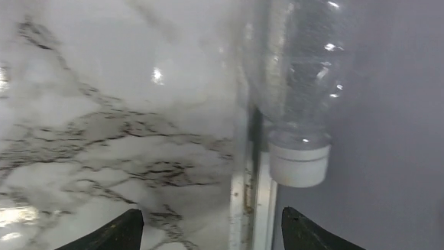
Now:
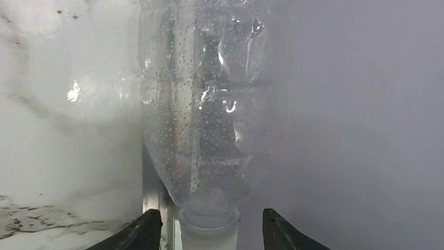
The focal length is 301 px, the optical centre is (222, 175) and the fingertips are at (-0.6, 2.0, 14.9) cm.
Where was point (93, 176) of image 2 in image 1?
[193, 88]
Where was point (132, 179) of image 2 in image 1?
[226, 96]
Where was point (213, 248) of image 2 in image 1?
[302, 168]
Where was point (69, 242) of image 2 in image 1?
[168, 152]
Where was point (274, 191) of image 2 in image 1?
[370, 113]
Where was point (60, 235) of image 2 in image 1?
[161, 143]
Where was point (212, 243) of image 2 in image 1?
[301, 163]
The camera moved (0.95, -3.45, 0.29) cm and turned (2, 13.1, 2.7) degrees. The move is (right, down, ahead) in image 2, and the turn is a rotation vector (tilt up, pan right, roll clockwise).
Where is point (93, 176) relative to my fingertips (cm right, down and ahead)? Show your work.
Match in image 1: (193, 88)
Lens distortion: small
With the camera's turn undone = (193, 88) rotated by (-2, -13.1, -2.7) degrees = (117, 98)
Shift in y = 98 − 176 = -78 px
Pixels from centre = 98 − 175 = -77 px
Depth = (focal length × move down − pixels from centre × move ahead) ÷ shift = (301 × (-3.45) − (-77) × 0.29) ÷ (-78) = (-1038.45 − (-22.33)) ÷ (-78) = -1016.12 ÷ (-78) = 13.0 cm
Right of the camera = (x − centre x) × depth ÷ focal length = (93 − 222) × 13.0 ÷ 301 = -5.6 cm
Down from the camera = (y − centre y) × depth ÷ focal length = (176 − 175) × 13.0 ÷ 301 = 0.0 cm
From the fingertips = (right, down, depth) − fingertips = (-5.6, 0.0, 13.0) − (-0.6, 2.0, 14.9) = (-5.0, -2.0, -1.9) cm
Between the fingers? no
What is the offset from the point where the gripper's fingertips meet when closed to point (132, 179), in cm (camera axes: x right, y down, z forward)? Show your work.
Match in image 1: (226, 96)
Lens distortion: small
With the camera's turn undone = (226, 96) rotated by (-2, -13.1, -2.7) degrees = (153, 107)
Shift in y = 107 − 179 = -72 px
Pixels from centre = 107 − 175 = -68 px
Depth = (focal length × move down − pixels from centre × move ahead) ÷ shift = (301 × (-3.45) − (-68) × 0.29) ÷ (-72) = (-1038.45 − (-19.72)) ÷ (-72) = -1018.73 ÷ (-72) = 14.1 cm
Right of the camera = (x − centre x) × depth ÷ focal length = (132 − 222) × 14.1 ÷ 301 = -4.2 cm
Down from the camera = (y − centre y) × depth ÷ focal length = (179 − 175) × 14.1 ÷ 301 = 0.2 cm
From the fingertips = (right, down, depth) − fingertips = (-4.2, 0.2, 14.1) − (-0.6, 2.0, 14.9) = (-3.6, -1.8, -0.8) cm
Between the fingers? maybe
